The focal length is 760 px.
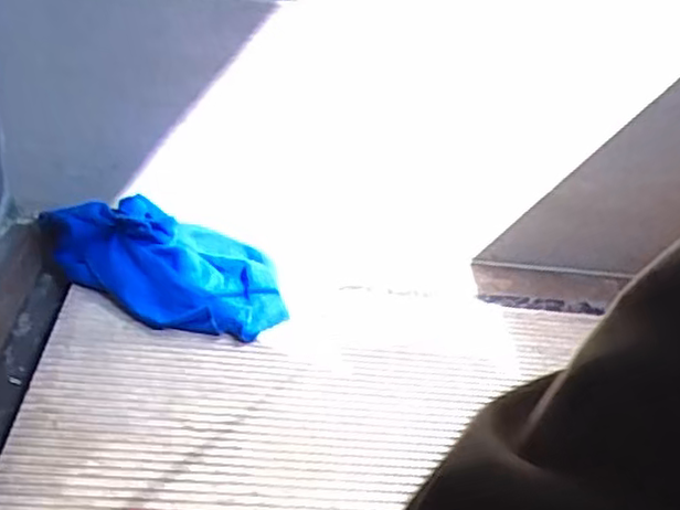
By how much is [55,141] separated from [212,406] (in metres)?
0.354

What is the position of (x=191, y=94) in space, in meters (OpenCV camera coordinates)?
(-0.149, -0.161, 0.766)

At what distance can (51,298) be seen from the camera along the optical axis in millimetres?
742

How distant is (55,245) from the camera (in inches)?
30.42

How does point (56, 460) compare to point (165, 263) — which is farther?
point (165, 263)

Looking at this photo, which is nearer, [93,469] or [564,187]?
[93,469]

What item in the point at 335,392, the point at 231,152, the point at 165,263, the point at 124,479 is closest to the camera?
the point at 124,479

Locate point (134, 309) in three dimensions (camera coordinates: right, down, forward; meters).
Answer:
(-0.190, 0.051, 0.709)

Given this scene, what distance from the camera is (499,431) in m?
0.309

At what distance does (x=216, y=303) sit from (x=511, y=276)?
0.322 meters

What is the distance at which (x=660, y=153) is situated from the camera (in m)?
0.768

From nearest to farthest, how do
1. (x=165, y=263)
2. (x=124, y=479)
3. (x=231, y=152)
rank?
(x=124, y=479), (x=165, y=263), (x=231, y=152)

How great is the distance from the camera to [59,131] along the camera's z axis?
2.614 ft

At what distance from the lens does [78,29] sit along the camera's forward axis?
2.399 ft

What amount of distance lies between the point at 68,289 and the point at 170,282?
10.3 centimetres

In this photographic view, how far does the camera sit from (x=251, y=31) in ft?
2.355

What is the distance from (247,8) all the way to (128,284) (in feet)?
0.914

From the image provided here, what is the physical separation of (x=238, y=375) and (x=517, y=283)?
333 millimetres

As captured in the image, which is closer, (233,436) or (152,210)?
(233,436)

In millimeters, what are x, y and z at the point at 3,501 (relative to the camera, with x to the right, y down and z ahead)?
(-238, 175, 547)

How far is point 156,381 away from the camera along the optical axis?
648mm

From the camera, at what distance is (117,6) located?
713mm

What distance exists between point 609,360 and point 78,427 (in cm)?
45.7
